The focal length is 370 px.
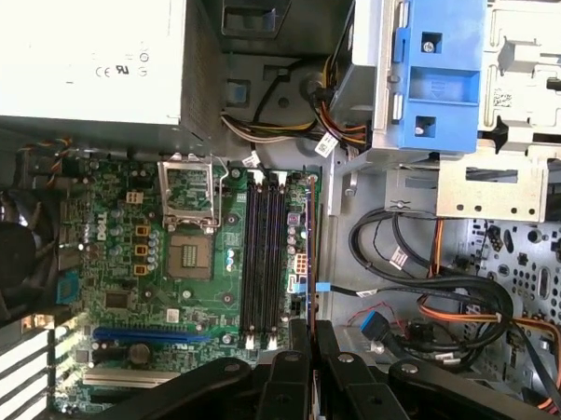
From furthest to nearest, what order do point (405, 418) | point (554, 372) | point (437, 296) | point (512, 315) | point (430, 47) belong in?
point (437, 296)
point (512, 315)
point (554, 372)
point (430, 47)
point (405, 418)

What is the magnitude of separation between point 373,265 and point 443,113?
18.8 centimetres

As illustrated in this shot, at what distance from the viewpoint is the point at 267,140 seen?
1.130 ft

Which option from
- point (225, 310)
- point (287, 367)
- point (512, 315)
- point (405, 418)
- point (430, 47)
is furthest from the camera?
point (225, 310)

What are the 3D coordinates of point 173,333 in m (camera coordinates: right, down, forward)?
(-0.099, 0.116, 0.341)

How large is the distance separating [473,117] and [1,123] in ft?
0.897

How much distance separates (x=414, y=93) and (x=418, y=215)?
145mm

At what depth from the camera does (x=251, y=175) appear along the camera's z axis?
1.072 ft

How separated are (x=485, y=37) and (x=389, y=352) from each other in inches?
8.94

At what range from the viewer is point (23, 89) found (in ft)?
0.661

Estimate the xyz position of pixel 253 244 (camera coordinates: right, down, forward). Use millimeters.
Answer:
(-24, 32, 339)

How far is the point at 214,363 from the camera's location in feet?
0.344

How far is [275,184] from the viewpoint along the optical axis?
0.331m

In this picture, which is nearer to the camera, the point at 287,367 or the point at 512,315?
the point at 287,367

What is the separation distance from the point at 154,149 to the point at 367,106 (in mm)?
183

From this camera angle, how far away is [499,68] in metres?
0.200

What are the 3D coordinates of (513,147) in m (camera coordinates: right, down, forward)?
(0.126, -0.034, 0.197)

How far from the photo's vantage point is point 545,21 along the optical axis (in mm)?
199

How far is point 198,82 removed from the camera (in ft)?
0.785

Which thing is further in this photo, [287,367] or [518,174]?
[518,174]

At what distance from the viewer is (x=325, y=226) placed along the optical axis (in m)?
0.354

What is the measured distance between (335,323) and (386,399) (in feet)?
0.939

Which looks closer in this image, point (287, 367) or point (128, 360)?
point (287, 367)
